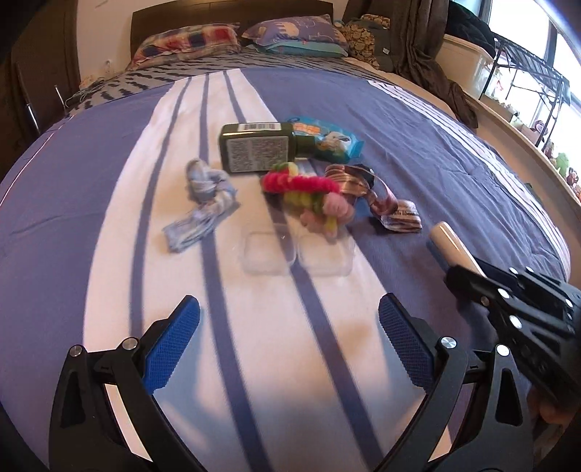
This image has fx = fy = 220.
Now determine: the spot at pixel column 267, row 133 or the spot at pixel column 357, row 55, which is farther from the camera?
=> the spot at pixel column 357, row 55
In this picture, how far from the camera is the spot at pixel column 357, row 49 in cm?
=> It's about 105.8cm away.
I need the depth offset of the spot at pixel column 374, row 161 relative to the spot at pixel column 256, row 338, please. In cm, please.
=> The spot at pixel column 374, row 161 is 12.1cm farther back.
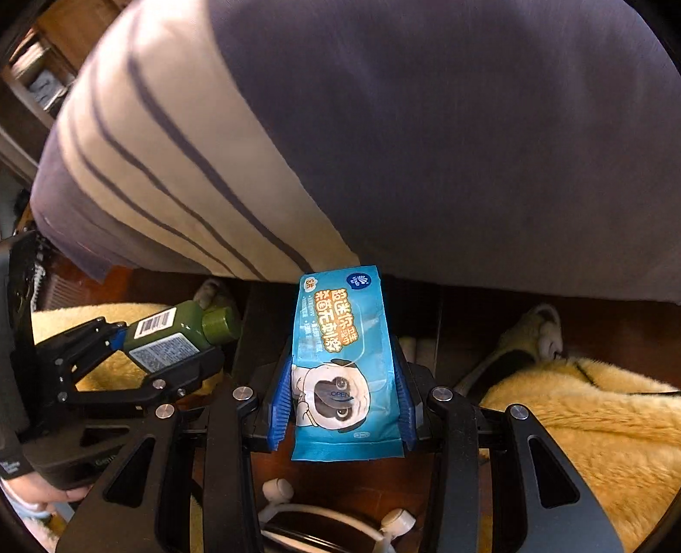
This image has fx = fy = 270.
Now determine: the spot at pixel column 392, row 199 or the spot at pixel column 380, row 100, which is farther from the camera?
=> the spot at pixel column 392, row 199
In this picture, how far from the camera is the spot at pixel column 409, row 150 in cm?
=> It's about 8.8cm away.
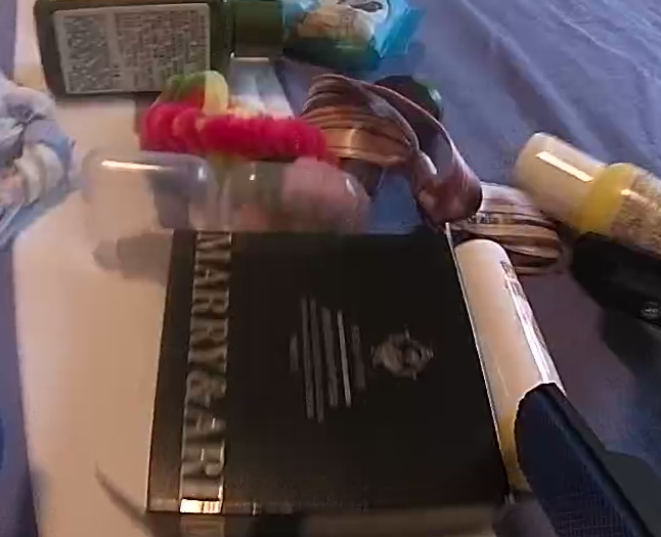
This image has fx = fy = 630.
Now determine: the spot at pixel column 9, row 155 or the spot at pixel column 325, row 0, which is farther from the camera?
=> the spot at pixel column 325, row 0
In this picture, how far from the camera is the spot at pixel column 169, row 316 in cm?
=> It's about 13.0cm away.
